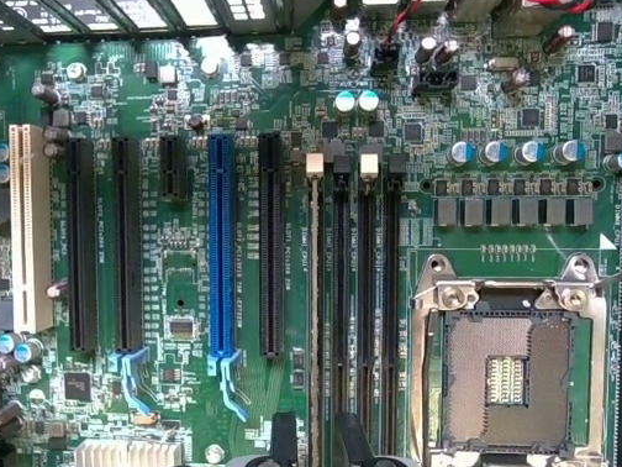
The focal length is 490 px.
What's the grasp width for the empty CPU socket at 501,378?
Roughly 4.9 centimetres.
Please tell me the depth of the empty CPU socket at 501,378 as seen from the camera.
Approximately 19.7 centimetres.
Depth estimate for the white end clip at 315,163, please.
Around 18.2 centimetres.
